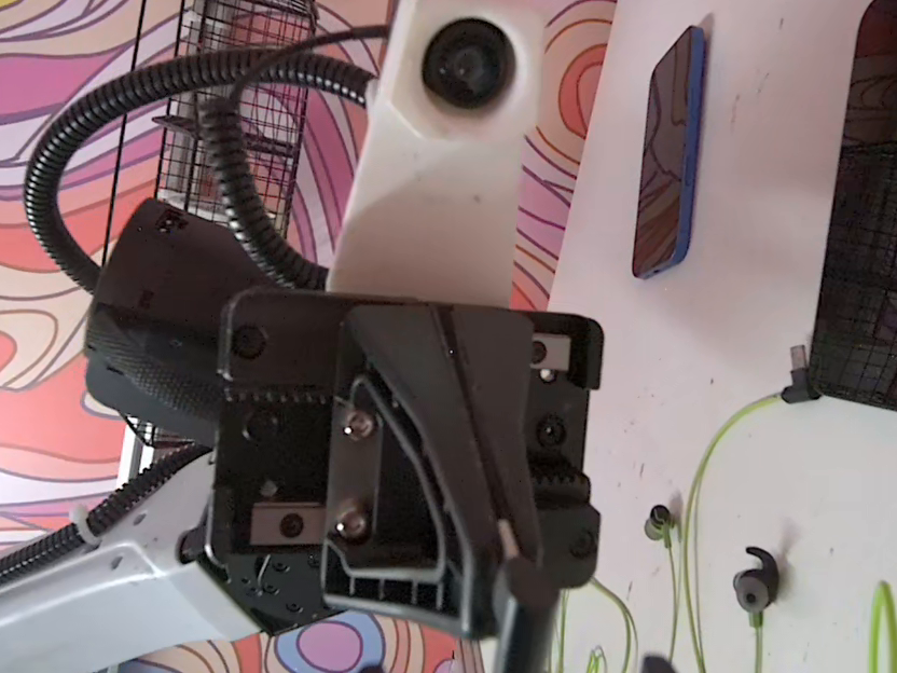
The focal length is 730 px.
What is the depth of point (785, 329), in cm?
32.5
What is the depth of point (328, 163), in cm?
73.3
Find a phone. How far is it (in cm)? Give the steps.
Position in the image: (677, 78)
Endpoints: (659, 271), (679, 37)
Apparent size = sqrt((679 - 659)**2 + (271 - 37)**2) = 235 px
True size ~ 15.5 cm
Depth = focal length * true size / apparent size = 730 * 15.5 / 235 = 48.1 cm
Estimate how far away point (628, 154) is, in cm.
58.5
